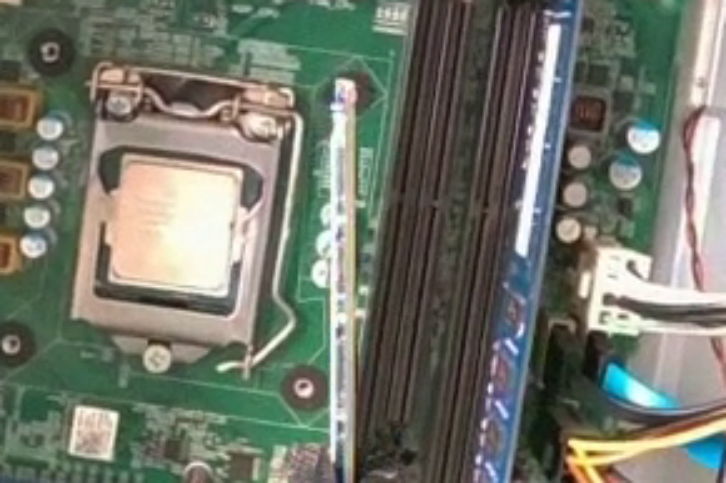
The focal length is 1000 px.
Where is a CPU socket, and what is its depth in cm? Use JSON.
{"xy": [196, 151], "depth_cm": 24.6}
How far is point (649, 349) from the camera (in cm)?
25.9
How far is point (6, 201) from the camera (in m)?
0.250
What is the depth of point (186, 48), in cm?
25.0
